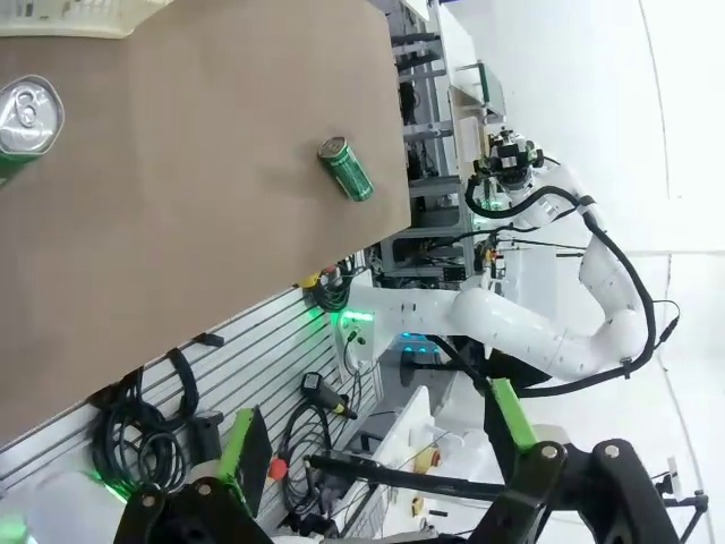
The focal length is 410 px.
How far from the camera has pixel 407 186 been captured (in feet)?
3.500

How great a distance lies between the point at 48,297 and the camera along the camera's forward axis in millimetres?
290

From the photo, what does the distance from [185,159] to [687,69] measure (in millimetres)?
4858

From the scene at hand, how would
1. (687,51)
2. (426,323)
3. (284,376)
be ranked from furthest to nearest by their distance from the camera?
(687,51) → (426,323) → (284,376)

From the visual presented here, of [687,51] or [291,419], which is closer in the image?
[291,419]

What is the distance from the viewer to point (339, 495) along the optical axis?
0.909 metres

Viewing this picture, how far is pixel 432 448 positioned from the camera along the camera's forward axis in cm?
122.7

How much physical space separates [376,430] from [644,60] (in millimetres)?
4413

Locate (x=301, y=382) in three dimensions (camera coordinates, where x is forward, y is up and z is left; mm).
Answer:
(881, -228, 138)

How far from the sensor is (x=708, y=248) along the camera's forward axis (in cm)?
339.8

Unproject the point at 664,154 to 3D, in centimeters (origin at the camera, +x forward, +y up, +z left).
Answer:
(337.5, 130.5, -315.6)

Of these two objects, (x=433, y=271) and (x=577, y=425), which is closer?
(x=433, y=271)

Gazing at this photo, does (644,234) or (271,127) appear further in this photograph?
(644,234)

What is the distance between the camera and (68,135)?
298 millimetres

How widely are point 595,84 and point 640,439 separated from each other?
3.543m

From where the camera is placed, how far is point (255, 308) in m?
0.753

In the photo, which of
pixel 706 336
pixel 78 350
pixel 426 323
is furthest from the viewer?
pixel 706 336

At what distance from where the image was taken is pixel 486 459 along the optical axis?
3.713ft

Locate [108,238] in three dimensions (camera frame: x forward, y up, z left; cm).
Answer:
(34.9, 4.0, 25.2)

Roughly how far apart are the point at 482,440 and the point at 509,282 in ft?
5.708

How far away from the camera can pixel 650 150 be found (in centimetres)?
343.1

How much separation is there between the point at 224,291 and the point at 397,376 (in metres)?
3.072

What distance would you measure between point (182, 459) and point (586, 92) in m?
4.541
